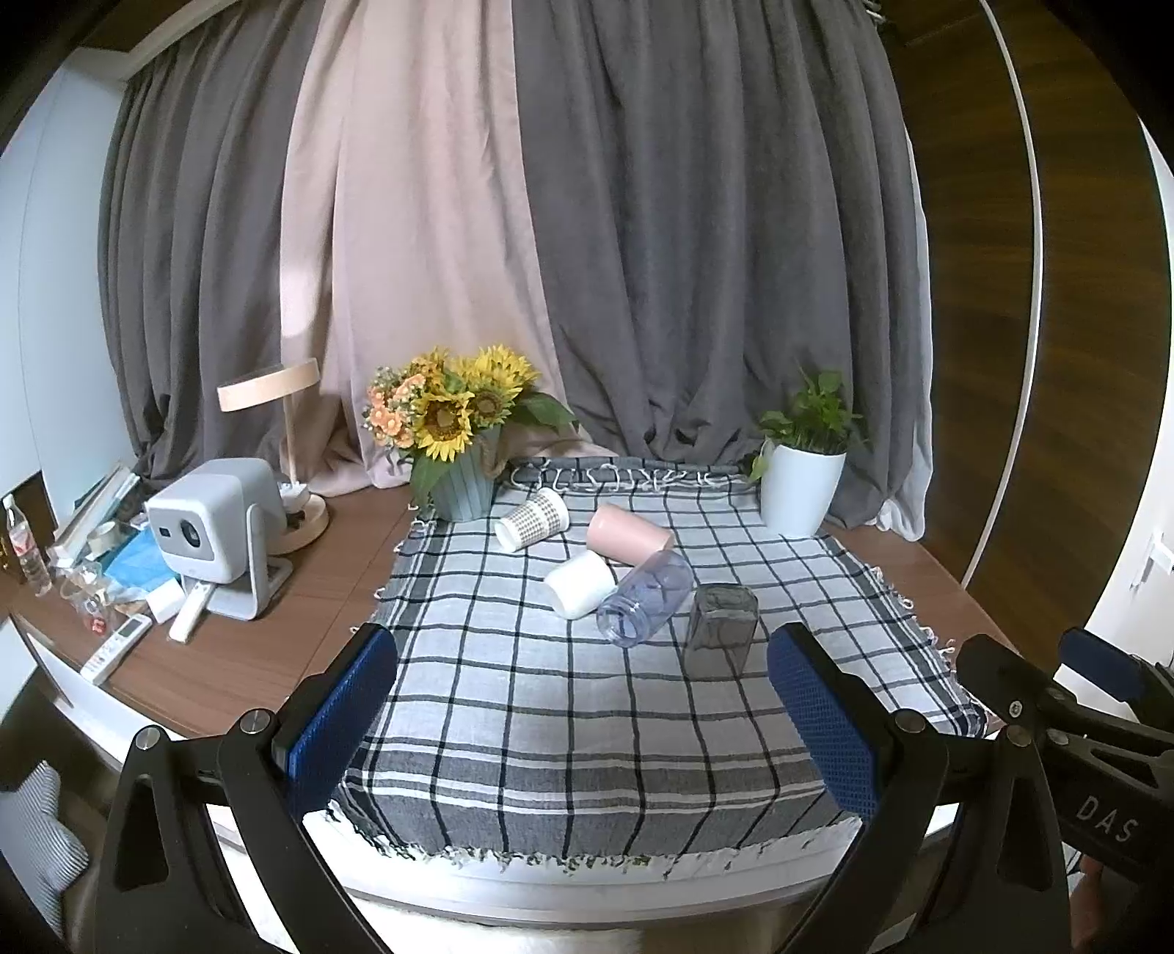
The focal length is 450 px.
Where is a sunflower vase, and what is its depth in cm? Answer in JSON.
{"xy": [463, 485], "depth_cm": 69.3}
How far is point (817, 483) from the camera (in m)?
0.636
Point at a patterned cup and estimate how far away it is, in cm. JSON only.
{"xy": [533, 518], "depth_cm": 64.8}
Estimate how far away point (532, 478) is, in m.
0.835
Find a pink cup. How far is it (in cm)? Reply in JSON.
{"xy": [628, 538], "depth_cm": 60.0}
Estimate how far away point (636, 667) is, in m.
0.454
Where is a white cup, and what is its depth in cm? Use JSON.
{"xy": [580, 593], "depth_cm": 50.2}
